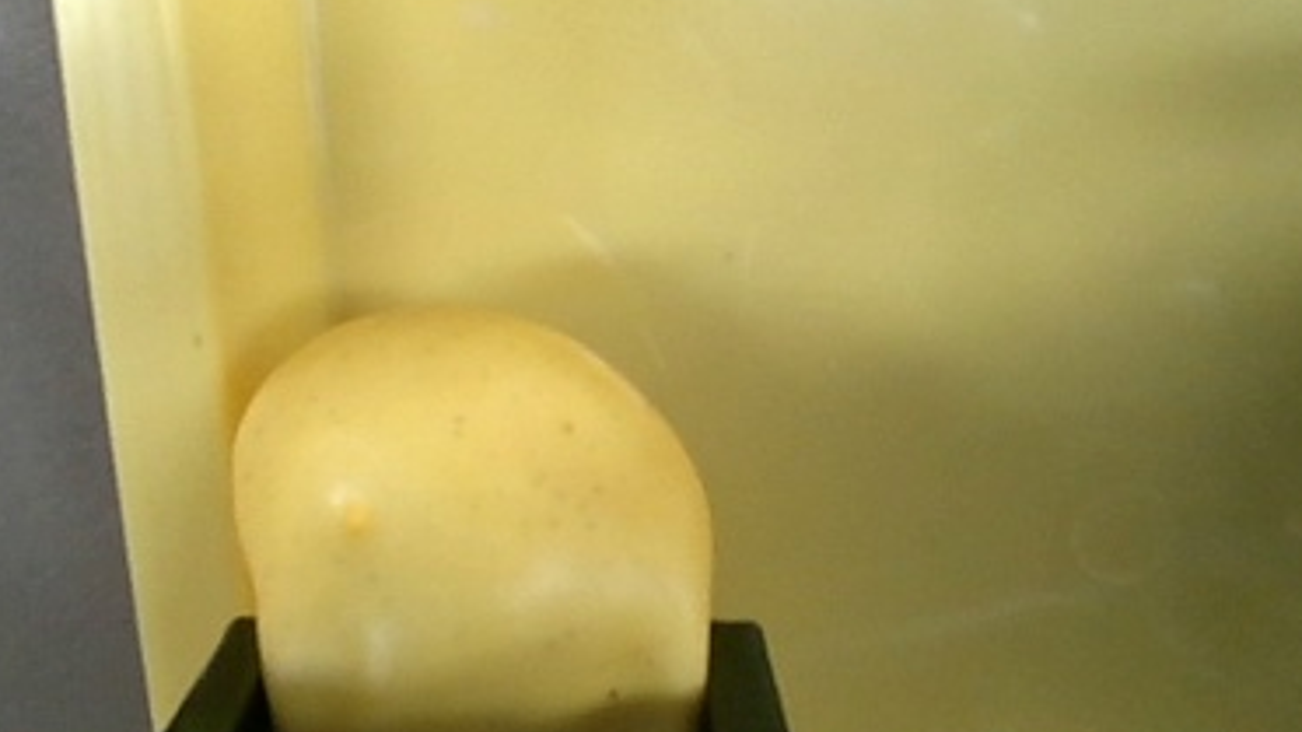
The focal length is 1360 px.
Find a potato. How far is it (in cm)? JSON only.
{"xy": [467, 506], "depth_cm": 13.5}
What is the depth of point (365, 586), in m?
0.13
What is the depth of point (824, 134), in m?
0.19
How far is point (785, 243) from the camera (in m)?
0.19
